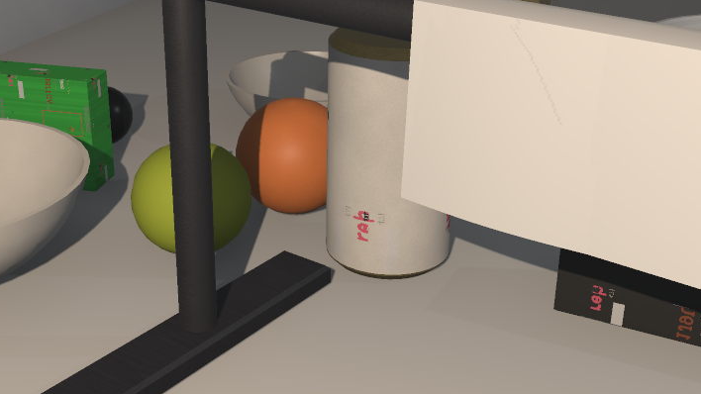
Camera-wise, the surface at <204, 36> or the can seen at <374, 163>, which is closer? the surface at <204, 36>
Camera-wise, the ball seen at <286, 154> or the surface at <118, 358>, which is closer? the surface at <118, 358>
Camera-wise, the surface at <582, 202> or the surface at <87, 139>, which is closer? the surface at <582, 202>
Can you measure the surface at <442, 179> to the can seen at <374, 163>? roughly 0.158 metres
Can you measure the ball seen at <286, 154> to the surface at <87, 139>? roughly 0.131 metres
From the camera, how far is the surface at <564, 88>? roughly 0.300 metres
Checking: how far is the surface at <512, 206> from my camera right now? roughly 0.320 metres
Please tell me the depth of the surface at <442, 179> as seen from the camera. roughly 0.334 metres
